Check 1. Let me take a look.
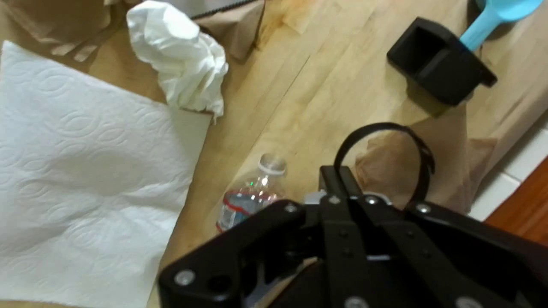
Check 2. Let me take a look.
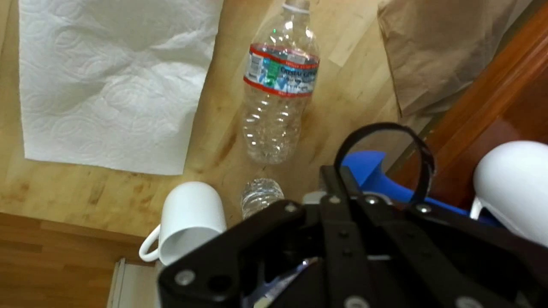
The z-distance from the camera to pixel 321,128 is 44.1 cm.
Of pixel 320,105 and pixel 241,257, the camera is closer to pixel 241,257.
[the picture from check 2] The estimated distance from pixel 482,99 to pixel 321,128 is 19.6 cm.
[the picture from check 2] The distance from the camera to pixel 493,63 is 29.1 cm.
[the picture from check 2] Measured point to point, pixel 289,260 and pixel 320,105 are 32.0 cm apart.
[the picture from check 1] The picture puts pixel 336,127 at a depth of 34.4 cm.
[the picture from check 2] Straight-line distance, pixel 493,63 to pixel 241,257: 31.1 cm.
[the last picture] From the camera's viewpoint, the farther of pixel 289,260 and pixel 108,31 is pixel 108,31.
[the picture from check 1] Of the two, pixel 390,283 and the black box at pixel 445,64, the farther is the black box at pixel 445,64.
